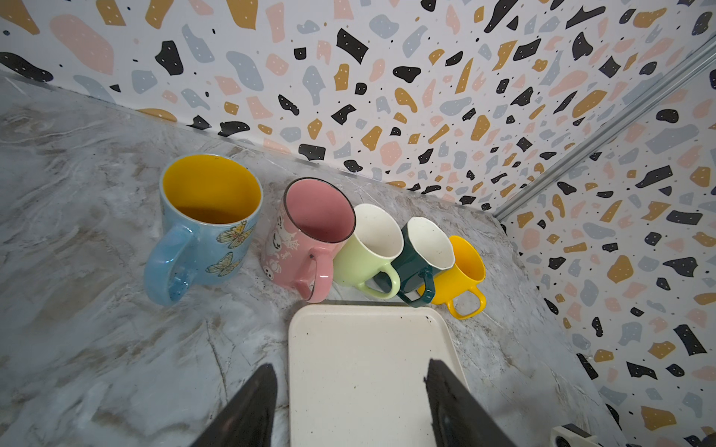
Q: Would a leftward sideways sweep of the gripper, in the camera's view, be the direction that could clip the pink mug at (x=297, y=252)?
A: Yes.
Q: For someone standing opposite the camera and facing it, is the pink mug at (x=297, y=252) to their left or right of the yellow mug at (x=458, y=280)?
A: Right.
